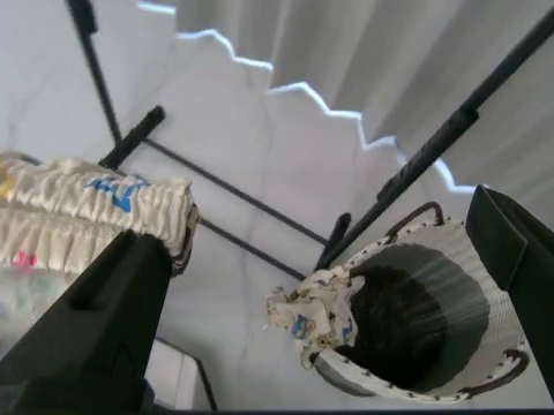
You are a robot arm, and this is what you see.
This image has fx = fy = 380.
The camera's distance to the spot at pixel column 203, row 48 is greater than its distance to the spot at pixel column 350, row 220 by 23 cm.
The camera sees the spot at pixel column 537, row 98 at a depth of 98 cm.
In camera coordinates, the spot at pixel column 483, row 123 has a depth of 114 cm.
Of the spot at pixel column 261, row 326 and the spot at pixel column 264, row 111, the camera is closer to the spot at pixel column 261, row 326.
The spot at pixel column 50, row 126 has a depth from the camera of 119 cm.
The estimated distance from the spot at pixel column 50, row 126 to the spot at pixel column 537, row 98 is 144 cm.
